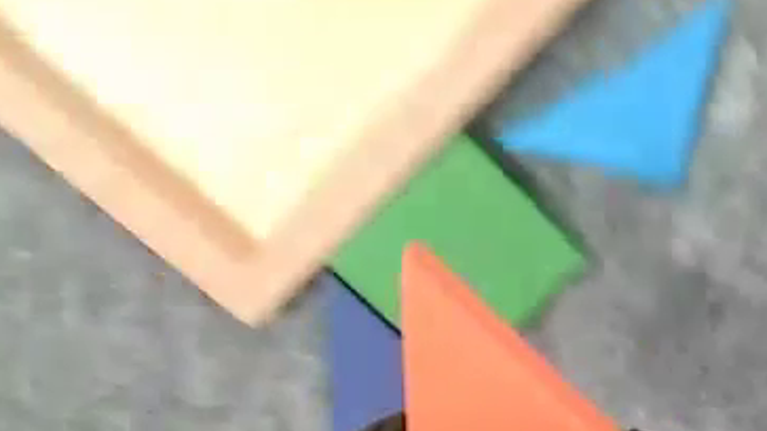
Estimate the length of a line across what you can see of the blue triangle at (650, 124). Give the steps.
Real span ≈ 2.5 cm
Opposite edges: (614, 68), (684, 176)
Span in the image = sqrt((684 - 614)^2 + (176 - 68)^2) = 129 px
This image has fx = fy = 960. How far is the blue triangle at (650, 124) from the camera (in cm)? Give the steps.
Distance from the camera = focal length * real span / span in the image = 960 * 2.5 / 129 = 18.6 cm
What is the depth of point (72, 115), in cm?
17.8
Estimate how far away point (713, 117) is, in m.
0.19
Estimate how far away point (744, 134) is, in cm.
19.2
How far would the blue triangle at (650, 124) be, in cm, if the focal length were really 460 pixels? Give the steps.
Distance from the camera = focal length * real span / span in the image = 460 * 2.5 / 129 = 8.9 cm
